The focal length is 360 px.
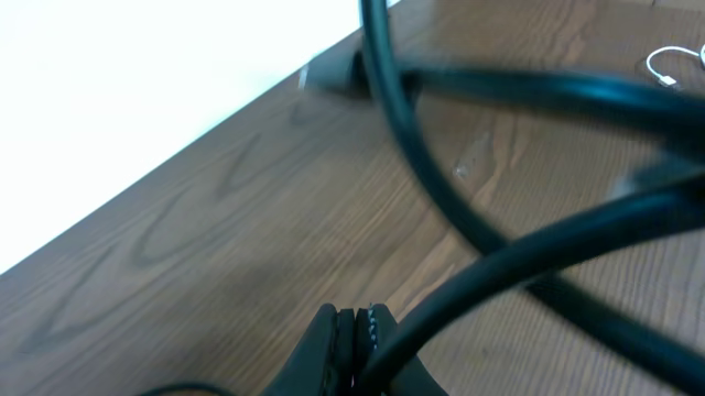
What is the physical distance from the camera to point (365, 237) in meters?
0.332

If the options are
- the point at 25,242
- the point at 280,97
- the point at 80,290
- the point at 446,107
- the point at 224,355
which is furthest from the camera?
the point at 280,97

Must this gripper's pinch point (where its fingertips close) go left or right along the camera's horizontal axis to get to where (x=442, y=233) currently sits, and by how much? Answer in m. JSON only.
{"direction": "right", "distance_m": 0.081}

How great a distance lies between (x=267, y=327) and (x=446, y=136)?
284 millimetres

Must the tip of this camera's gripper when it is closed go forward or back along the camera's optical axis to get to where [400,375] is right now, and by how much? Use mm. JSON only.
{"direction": "back", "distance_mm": 34}

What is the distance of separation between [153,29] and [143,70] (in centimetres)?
4.4

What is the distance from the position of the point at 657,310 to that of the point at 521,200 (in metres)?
0.132

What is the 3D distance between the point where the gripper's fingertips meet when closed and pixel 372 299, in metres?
0.201

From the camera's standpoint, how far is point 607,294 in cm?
27.6

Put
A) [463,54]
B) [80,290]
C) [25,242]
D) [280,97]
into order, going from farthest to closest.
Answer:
[463,54]
[280,97]
[25,242]
[80,290]

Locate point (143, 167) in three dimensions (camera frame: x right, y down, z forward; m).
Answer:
(-0.247, -0.036, 0.415)

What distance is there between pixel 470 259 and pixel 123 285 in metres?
0.308

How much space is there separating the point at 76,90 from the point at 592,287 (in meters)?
0.485

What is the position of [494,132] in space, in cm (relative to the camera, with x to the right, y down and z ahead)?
(16.3, -7.7, 41.7)

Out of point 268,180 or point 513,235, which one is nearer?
point 513,235

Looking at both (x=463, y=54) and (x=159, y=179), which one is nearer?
(x=159, y=179)

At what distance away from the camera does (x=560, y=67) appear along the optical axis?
1.638 feet

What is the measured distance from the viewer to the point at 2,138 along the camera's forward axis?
304mm

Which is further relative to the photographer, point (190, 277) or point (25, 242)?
point (25, 242)

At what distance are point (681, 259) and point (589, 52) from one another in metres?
0.362

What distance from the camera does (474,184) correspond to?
36.6 cm

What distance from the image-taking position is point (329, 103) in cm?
48.8

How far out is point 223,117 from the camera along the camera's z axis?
1.572 feet

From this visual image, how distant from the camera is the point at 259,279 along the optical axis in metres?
0.311

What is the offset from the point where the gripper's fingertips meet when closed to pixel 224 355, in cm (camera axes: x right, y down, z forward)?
(-9.8, 8.5, 17.3)

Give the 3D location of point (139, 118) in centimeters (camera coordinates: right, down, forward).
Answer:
(-23.7, -8.8, 39.0)

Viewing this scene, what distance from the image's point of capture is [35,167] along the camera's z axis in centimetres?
33.0
